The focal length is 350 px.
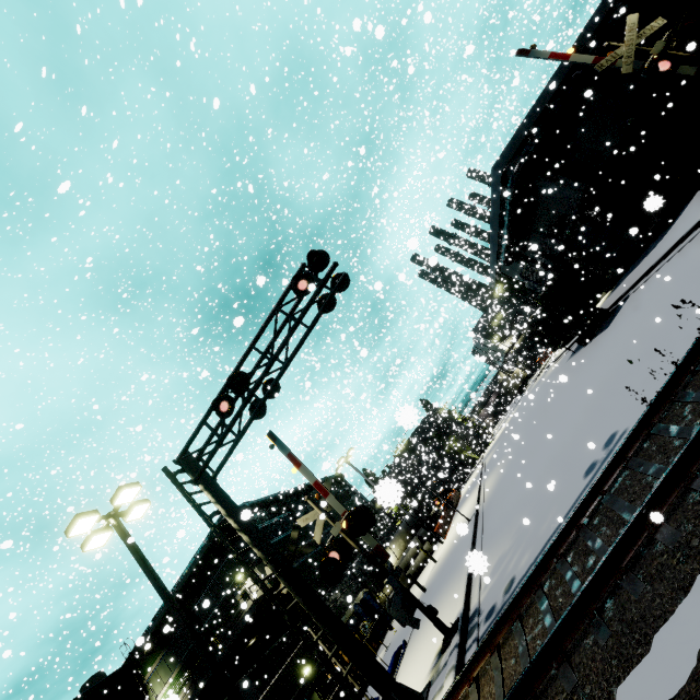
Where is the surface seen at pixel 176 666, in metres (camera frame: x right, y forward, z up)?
(-13.92, 28.09, -25.42)

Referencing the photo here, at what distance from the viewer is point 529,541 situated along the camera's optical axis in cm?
884

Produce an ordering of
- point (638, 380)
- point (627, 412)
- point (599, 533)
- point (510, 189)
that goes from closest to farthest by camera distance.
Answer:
1. point (599, 533)
2. point (627, 412)
3. point (638, 380)
4. point (510, 189)

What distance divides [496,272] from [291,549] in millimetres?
36494

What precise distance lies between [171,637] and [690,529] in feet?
124

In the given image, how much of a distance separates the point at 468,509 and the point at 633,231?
882 inches

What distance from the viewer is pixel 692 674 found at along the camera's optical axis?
2.85 meters

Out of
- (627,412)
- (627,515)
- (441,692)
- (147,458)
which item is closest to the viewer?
(627,515)

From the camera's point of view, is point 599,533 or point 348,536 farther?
point 348,536

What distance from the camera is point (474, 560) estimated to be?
113 inches

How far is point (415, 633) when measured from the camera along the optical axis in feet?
45.2

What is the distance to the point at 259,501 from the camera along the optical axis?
30.6m

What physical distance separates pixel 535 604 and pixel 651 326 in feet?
31.4

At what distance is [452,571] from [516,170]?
23.2 metres

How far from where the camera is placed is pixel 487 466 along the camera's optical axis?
38188 mm

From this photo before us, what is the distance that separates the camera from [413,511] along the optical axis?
123 feet

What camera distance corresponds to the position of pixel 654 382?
7.80 metres

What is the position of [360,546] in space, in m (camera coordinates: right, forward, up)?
(0.30, 10.00, -5.61)

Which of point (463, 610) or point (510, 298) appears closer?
point (463, 610)

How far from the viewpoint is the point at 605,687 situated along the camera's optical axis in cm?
359

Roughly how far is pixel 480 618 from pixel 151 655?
1336 inches

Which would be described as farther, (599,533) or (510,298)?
(510,298)

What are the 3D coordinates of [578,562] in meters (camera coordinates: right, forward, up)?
(3.68, 5.64, -3.43)
